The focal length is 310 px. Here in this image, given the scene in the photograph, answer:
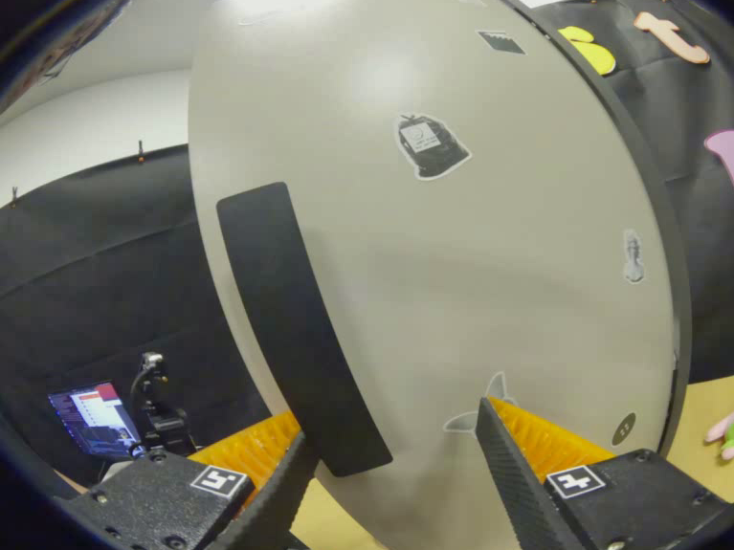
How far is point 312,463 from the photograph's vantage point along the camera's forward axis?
105 mm

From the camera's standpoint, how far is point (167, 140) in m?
0.95

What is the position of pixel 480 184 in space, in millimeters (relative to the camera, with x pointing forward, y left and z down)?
(161, -64, -60)

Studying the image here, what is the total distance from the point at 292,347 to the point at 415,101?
0.531 feet

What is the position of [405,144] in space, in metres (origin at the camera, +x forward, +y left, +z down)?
(0.150, -0.019, -0.079)

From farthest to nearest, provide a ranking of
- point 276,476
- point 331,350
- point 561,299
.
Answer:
1. point 561,299
2. point 331,350
3. point 276,476

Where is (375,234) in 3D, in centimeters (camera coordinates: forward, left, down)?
(14.3, -0.4, -2.1)

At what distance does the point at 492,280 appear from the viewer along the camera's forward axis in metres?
0.16

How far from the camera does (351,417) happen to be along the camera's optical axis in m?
0.12

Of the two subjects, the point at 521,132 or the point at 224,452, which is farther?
the point at 521,132

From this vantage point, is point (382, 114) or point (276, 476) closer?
point (276, 476)

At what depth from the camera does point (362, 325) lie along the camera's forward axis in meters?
0.14

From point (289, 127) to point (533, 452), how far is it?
0.19 m

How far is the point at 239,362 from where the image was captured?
928 millimetres

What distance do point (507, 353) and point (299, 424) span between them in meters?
0.12

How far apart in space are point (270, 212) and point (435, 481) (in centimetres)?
18.6

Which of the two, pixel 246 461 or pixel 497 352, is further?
pixel 497 352

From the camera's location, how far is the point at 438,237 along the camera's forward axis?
151 mm

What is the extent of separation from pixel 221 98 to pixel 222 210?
0.274 ft

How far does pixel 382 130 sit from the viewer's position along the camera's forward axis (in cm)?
14.7

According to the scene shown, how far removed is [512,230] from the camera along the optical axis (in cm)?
16.4

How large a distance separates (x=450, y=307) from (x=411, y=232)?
0.05 metres

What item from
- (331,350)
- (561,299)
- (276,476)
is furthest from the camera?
(561,299)
